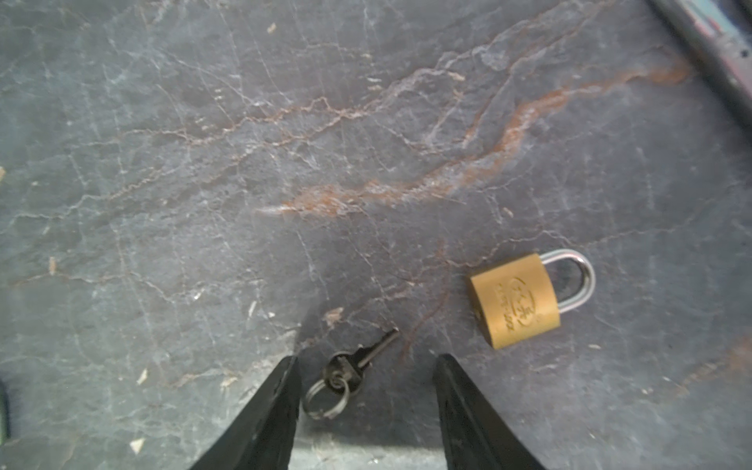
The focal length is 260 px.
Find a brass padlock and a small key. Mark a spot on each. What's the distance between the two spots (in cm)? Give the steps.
Brass padlock: at (518, 307), depth ≈ 8.7 cm
Small key: at (348, 366), depth ≈ 9.8 cm
Difference across the image ≈ 6.2 cm
Depth difference = 9.8 - 8.7 = 1.1 cm
Straight-line distance = sqrt(difference across the image^2 + depth difference^2) = sqrt(6.2^2 + 1.1^2) = 6.3 cm
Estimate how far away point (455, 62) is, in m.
0.099
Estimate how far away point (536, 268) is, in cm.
8.7
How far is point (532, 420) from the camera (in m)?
0.097
